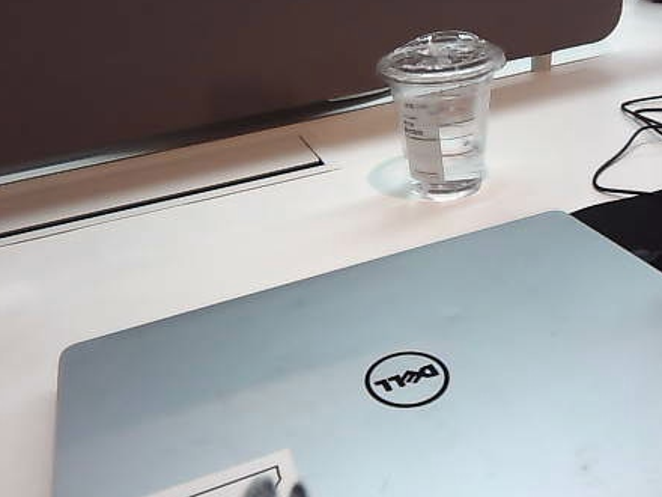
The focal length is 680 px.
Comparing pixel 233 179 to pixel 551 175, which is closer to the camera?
pixel 551 175

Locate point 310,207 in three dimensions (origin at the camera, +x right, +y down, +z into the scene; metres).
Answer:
(-0.017, -0.034, 0.559)

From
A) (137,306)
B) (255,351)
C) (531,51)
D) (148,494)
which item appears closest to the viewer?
(148,494)

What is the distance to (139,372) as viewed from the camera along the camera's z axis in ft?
1.18

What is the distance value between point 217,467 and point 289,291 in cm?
13.6

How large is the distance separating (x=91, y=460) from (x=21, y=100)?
459 millimetres

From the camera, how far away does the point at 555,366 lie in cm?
32.0

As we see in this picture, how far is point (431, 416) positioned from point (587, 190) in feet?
0.95

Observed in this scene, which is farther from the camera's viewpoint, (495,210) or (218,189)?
(218,189)

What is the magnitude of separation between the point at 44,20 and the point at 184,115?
0.15 metres

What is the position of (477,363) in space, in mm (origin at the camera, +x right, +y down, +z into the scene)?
(71, 56, 329)

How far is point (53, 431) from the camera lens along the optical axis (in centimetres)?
35.9

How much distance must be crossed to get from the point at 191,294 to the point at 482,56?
268 millimetres

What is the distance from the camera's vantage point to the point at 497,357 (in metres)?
0.33

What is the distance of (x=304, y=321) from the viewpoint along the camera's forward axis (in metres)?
0.38

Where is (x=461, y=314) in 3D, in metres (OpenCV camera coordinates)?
(0.070, 0.035, 0.366)

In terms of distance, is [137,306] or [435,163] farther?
[435,163]

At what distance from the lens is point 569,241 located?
1.371 ft

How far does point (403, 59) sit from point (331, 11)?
0.709ft

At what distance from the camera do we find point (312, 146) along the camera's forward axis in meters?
0.68

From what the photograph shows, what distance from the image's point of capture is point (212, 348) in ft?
1.21

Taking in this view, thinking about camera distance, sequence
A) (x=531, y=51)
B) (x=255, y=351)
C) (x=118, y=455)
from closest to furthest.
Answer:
(x=118, y=455) < (x=255, y=351) < (x=531, y=51)

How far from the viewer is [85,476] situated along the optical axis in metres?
0.30
